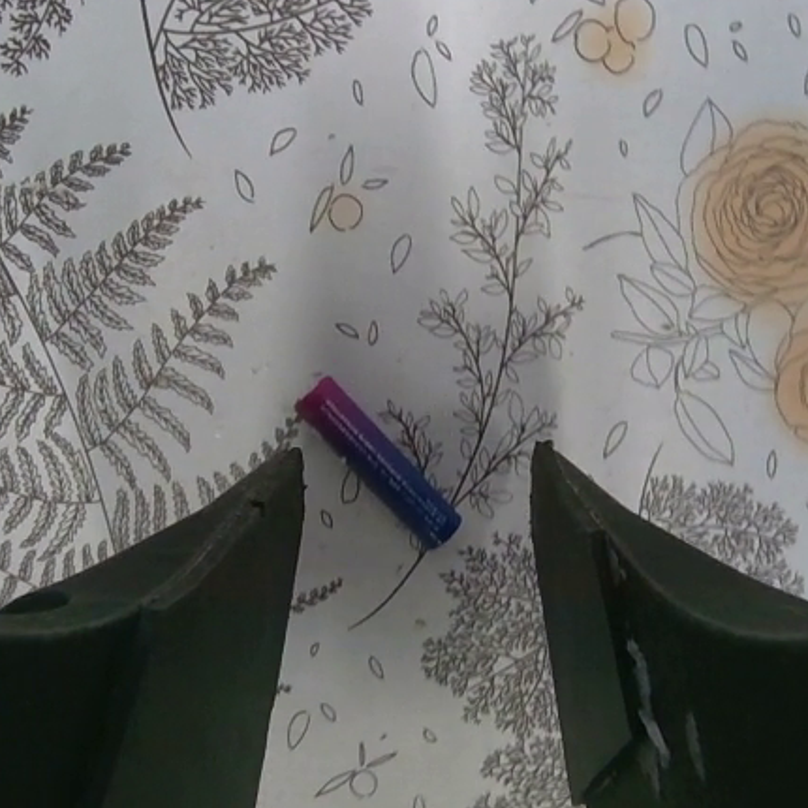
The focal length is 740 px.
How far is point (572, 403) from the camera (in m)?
0.16
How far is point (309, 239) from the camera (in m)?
0.15
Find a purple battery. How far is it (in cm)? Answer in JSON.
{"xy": [395, 480], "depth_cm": 15.3}
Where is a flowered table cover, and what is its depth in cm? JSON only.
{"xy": [651, 192], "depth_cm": 15.7}
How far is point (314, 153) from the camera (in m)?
0.15
